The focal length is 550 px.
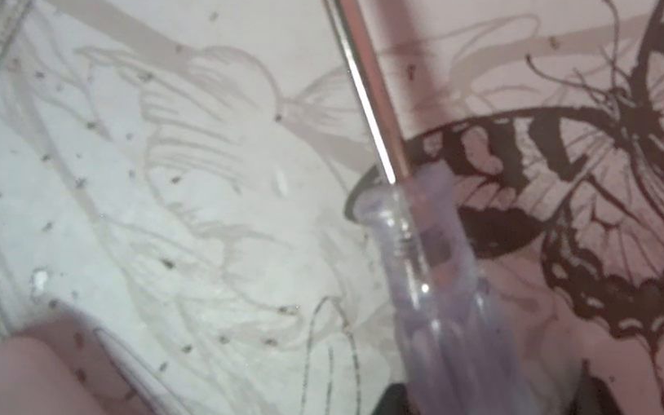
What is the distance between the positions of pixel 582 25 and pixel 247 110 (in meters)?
0.056

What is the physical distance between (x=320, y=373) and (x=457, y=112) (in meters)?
0.051

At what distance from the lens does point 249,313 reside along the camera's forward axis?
10.9 centimetres

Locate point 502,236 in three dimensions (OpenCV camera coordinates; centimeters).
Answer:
(2.9, 0.5, 9.1)

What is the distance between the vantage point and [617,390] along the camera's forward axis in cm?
9.3

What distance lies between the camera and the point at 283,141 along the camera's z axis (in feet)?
0.320

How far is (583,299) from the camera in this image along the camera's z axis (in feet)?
0.296

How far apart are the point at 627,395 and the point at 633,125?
4.5 cm

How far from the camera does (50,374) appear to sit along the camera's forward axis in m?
0.118

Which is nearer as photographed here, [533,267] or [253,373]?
[533,267]

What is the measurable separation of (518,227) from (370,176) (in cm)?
2.6

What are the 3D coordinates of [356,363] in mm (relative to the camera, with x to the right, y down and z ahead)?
(6, 25, 106)

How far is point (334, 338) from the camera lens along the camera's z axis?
10.6 cm

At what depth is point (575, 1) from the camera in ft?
0.250

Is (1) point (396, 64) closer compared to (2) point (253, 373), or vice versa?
(1) point (396, 64)

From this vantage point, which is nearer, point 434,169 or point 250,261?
point 434,169

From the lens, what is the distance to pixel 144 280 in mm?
113
